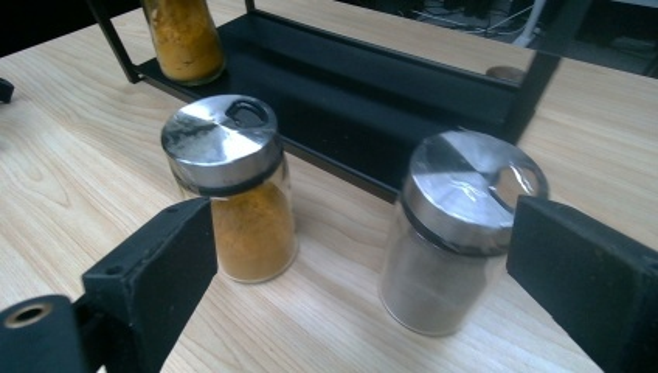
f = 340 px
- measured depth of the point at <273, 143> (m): 0.169
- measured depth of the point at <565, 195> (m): 0.272
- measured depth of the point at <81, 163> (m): 0.314
